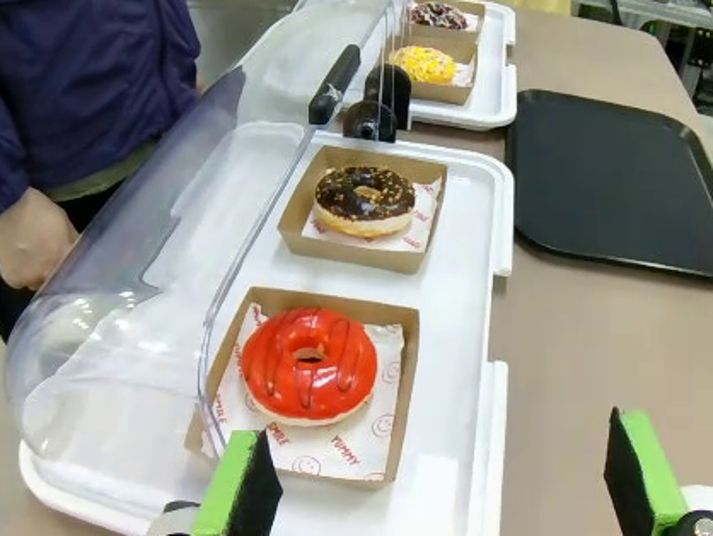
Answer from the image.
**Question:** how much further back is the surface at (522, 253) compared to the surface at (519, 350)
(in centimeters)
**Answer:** The surface at (522, 253) is farther by 8 cm.

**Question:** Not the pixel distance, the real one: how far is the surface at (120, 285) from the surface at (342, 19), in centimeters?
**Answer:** Close to 35 cm.

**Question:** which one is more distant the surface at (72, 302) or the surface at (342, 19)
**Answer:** That's the surface at (342, 19).

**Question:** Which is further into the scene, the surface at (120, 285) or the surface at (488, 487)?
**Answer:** Farther: the surface at (488, 487)

